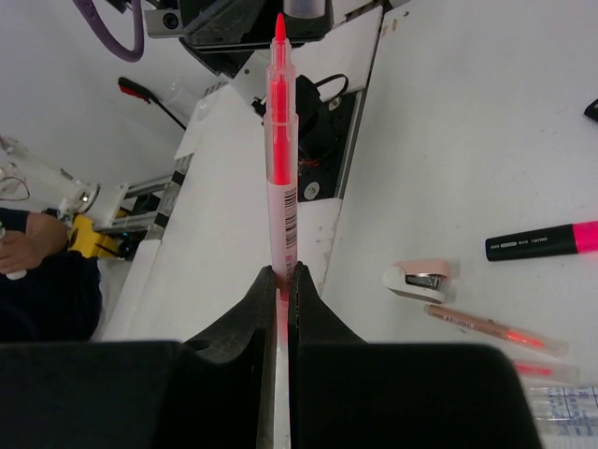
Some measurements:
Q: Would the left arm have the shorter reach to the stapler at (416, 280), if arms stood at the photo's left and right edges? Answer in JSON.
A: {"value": "no"}
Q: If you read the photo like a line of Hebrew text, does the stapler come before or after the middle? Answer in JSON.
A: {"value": "before"}
